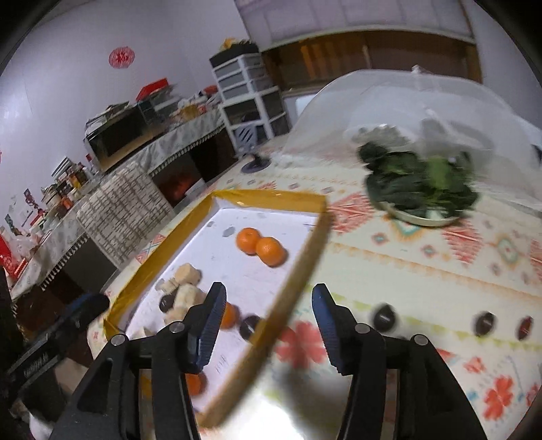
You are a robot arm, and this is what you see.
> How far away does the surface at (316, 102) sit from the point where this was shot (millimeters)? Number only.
406
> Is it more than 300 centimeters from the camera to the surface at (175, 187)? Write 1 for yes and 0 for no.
0
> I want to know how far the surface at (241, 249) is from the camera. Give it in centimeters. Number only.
28.6
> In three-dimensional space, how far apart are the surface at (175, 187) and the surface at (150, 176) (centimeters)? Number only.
32.7
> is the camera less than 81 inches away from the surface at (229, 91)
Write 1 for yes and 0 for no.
1
